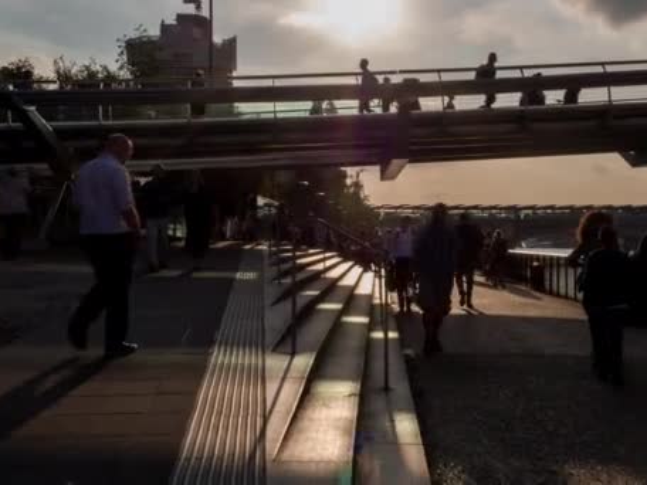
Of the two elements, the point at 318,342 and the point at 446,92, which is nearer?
the point at 318,342

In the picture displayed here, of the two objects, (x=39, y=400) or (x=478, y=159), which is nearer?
(x=39, y=400)

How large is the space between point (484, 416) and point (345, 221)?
217 feet

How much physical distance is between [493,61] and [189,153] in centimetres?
1167

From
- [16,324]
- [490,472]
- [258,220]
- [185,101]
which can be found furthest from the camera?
[258,220]

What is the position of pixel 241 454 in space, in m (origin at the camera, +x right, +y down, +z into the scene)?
(-0.46, 1.21, 4.78)

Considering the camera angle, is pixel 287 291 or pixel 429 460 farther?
pixel 287 291

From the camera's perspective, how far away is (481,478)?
5.36 meters

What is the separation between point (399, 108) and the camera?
29052 millimetres

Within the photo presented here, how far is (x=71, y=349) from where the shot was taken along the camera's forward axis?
7419mm

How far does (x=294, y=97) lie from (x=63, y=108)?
7833 mm

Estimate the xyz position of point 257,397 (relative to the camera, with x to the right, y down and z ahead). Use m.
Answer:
(-0.47, 1.10, 5.94)

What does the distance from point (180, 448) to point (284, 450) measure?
66 cm

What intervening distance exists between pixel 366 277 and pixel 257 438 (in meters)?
15.8

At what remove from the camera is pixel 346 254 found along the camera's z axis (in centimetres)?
2869

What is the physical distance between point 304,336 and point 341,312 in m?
2.69

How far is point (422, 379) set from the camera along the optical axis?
8782 millimetres

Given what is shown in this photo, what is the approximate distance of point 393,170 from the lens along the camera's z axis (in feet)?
115

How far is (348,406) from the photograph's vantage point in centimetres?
618

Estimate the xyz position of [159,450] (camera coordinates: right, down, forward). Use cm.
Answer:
(-90, 114, 462)

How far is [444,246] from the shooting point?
10.4 metres

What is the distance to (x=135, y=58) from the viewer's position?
53.2 meters

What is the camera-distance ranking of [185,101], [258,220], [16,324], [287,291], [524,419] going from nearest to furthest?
[524,419]
[16,324]
[287,291]
[185,101]
[258,220]
